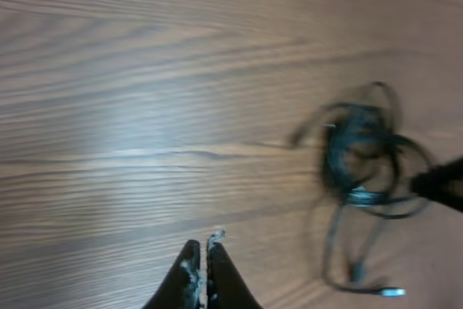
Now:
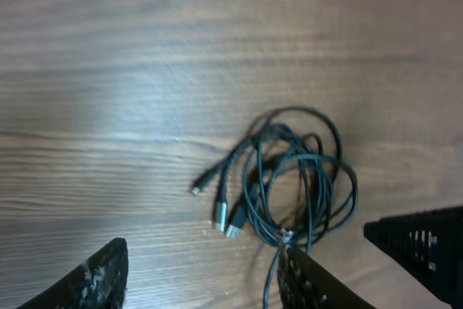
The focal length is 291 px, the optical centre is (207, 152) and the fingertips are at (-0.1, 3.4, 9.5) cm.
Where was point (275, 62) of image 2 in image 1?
[260, 69]
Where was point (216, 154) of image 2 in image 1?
[218, 160]
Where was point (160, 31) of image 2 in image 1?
[149, 53]
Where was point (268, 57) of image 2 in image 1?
[252, 65]
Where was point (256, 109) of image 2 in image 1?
[249, 114]
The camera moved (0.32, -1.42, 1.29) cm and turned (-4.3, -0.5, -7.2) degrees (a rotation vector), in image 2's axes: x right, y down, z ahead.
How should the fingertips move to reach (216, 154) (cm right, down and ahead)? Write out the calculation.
Match in image 1: (218, 160)
Lens distortion: small
Corrected for the turn = (218, 160) rotated by (4.3, 0.5, 7.2) degrees = (221, 140)
Parallax in y = 140 − 154 = -14 px
Pixels from centre = 140 − 152 = -12 px
Depth = (focal length × move down − pixels from centre × move ahead) / parallax = (291 × (-1.42) − (-12) × 1.29) / (-14) = (-413.22 − (-15.48)) / (-14) = -397.74 / (-14) = 28.4 cm
Right of the camera = (x − centre x) × depth / focal length = (216 − 207) × 28.4 / 291 = 0.9 cm
Down from the camera = (y − centre y) × depth / focal length = (154 − 152) × 28.4 / 291 = 0.2 cm
Offset = (right, down, depth) − fingertips = (0.9, 0.2, 28.4) − (-0.1, 3.4, 9.5) = (1.0, -3.2, 18.9) cm
Would the fingertips close on that exact spot? no
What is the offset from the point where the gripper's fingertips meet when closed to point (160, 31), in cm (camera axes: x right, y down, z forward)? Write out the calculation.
Match in image 1: (149, 53)
Lens distortion: small
Corrected for the turn = (149, 53) rotated by (4.3, 0.5, 7.2) degrees = (165, 22)
Parallax in y = 22 − 31 = -9 px, too small to triangulate
Depth by eye ≈ 25.7 cm
Right of the camera = (x − centre x) × depth / focal length = (160 − 207) × 25.7 / 291 = -4.2 cm
Down from the camera = (y − centre y) × depth / focal length = (31 − 152) × 25.7 / 291 = -10.7 cm
Offset = (right, down, depth) − fingertips = (-4.2, -10.7, 25.7) − (-0.1, 3.4, 9.5) = (-4.1, -14.1, 16.2) cm
Would the fingertips close on that exact spot? no
